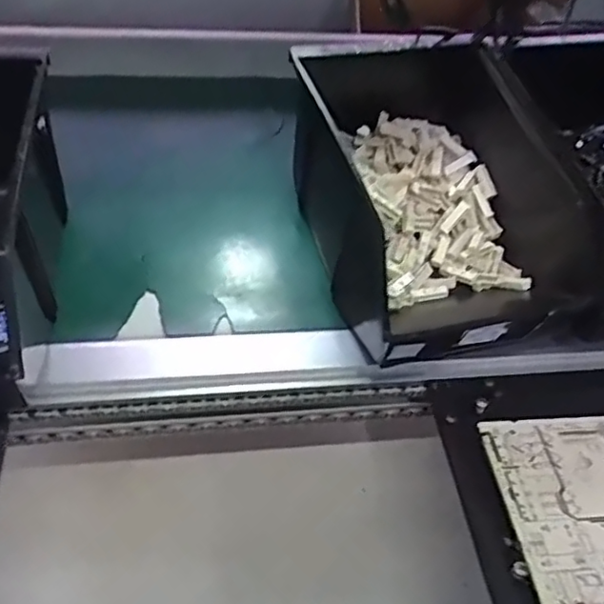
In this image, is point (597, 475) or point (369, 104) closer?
point (597, 475)

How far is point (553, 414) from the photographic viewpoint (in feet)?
1.452

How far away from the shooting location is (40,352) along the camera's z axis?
1.399ft

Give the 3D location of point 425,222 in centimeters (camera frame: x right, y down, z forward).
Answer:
(9.8, -6.3, 50.9)

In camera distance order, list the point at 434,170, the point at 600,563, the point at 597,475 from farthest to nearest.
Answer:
the point at 434,170
the point at 597,475
the point at 600,563

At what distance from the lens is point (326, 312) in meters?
0.474

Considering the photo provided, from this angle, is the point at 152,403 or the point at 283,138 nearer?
the point at 152,403

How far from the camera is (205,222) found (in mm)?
504

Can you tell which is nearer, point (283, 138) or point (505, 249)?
point (505, 249)

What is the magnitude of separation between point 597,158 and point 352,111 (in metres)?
0.240

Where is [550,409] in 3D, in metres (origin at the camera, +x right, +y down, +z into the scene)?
(0.172, 0.074, 0.443)

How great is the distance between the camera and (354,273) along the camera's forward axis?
1.384 ft

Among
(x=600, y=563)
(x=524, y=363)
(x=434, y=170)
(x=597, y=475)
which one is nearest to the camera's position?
(x=600, y=563)

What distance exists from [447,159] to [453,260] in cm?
8.4

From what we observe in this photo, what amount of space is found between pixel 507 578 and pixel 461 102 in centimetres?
35.0

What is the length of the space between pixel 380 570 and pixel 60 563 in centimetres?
23.0

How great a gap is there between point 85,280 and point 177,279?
7.1cm

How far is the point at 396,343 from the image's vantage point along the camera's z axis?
38.8 cm

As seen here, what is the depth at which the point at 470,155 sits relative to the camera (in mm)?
514

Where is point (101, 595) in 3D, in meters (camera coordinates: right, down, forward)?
(-0.140, 0.205, 0.446)

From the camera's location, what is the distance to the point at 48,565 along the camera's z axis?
0.452m

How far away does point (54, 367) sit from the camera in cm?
42.5

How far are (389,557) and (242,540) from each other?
11.0cm
